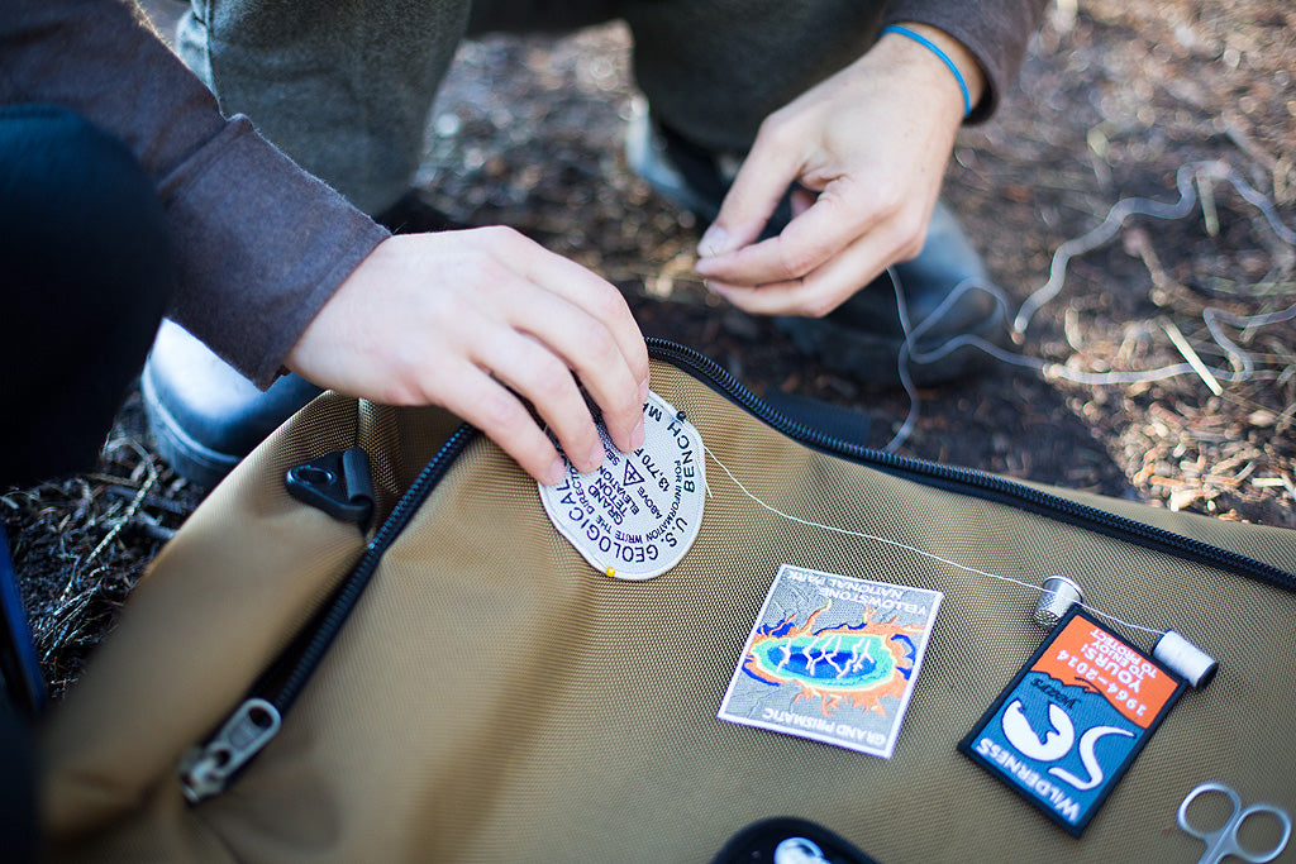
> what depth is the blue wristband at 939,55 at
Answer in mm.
597 mm
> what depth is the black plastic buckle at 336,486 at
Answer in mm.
453 mm
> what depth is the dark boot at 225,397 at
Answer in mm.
597 mm
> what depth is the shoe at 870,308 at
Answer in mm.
720 mm
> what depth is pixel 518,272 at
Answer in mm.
446 mm
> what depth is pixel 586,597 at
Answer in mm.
461 mm
